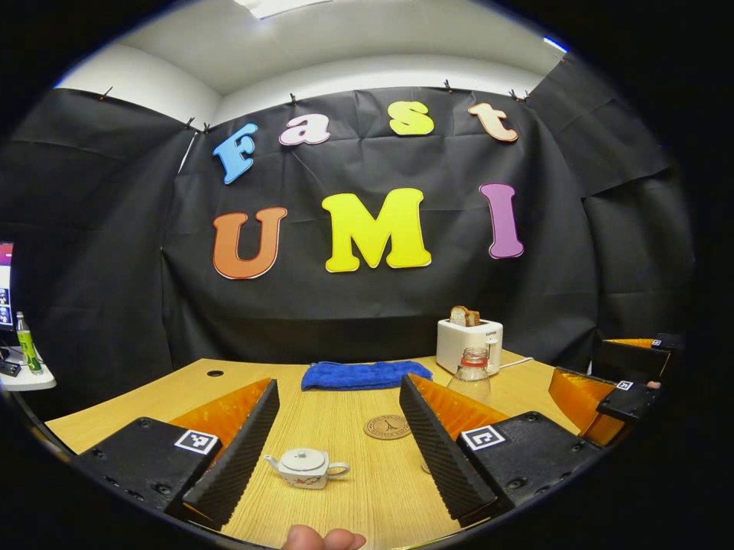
> Range to the folded blue cloth @ (365, 375)?
58.6cm
> Guess how far the round brown coaster @ (387, 426) is from the lens.
36.1cm
> What's the z-distance of the spot at (396, 149) from the camera?
81.3cm
> Determine whether the spot at (151, 366) is positioned farther from the camera than the wooden table @ (343, 428).
yes
> Camera distance of the spot at (316, 176)?
82.0cm
> Work out how far the spot at (265, 147) is from the camera's viewpoint.
84.9cm
> what is distance of the spot at (410, 131) to the camera
81.9cm
